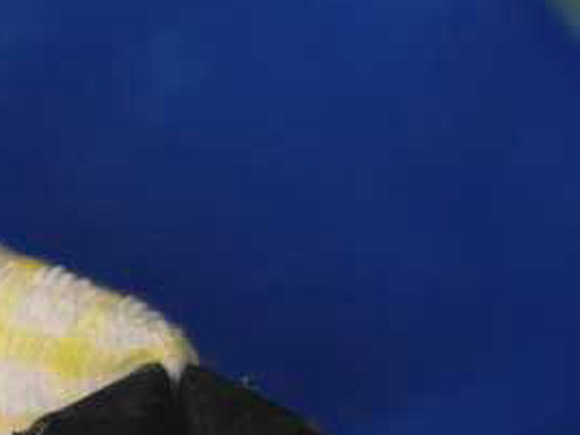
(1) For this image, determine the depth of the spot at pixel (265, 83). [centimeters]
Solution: 34.1 centimeters.
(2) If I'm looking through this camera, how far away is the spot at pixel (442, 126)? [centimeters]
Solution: 33.6 centimeters.
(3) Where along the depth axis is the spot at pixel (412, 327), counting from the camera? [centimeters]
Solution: 31.3 centimeters.
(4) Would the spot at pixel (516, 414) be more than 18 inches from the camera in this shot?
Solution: No.
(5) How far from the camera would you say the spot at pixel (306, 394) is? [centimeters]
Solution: 30.6 centimeters.
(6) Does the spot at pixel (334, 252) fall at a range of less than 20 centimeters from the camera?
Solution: No.
